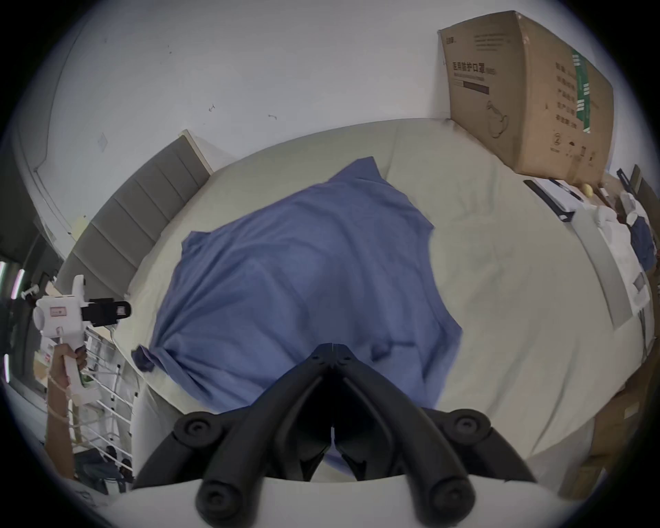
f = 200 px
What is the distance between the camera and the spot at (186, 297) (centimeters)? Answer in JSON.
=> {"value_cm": 36.0}
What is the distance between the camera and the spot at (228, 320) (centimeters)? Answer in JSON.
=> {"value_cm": 29.3}
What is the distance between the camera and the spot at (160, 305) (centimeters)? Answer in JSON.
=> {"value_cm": 40.0}
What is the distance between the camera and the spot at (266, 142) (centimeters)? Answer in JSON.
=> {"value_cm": 95.0}
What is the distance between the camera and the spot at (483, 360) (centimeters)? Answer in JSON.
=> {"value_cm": 17.0}
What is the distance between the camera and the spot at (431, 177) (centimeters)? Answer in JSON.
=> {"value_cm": 39.3}
